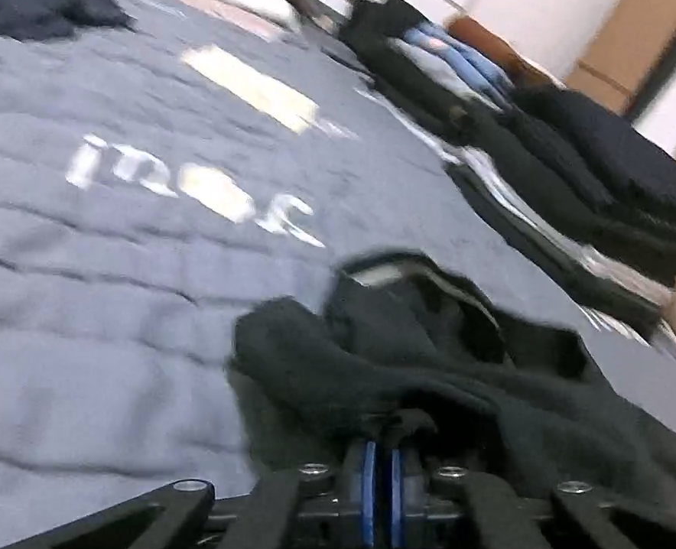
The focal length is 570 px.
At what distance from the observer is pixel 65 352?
226mm

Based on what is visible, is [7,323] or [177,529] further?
[7,323]

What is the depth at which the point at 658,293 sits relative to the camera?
0.740 metres

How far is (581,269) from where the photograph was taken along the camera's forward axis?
25.93 inches

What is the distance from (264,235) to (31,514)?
27.3cm

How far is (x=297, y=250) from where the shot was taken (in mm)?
415

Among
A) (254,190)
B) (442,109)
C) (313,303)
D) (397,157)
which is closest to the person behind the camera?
(313,303)

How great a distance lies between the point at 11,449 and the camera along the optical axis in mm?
174

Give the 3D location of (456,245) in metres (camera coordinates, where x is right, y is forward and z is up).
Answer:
(0.125, 0.602, 0.032)

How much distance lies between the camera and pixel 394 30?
1447 mm

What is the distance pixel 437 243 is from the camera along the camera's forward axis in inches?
22.69

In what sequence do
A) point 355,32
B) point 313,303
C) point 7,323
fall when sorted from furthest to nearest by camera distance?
point 355,32 → point 313,303 → point 7,323

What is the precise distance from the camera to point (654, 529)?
0.236 ft

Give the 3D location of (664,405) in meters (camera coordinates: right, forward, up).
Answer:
(0.364, 0.556, -0.145)

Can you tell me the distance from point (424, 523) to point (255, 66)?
0.867 metres

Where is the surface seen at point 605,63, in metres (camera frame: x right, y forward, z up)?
(0.942, 1.803, 0.777)

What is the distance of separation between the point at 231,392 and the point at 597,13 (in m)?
2.210

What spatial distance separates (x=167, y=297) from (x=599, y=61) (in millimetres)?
2005

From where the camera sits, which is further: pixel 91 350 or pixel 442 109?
pixel 442 109

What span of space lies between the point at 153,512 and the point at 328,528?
33 millimetres

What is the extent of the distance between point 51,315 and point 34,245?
0.051 metres

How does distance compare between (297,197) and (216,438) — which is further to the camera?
(297,197)

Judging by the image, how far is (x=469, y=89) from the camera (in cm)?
99.7
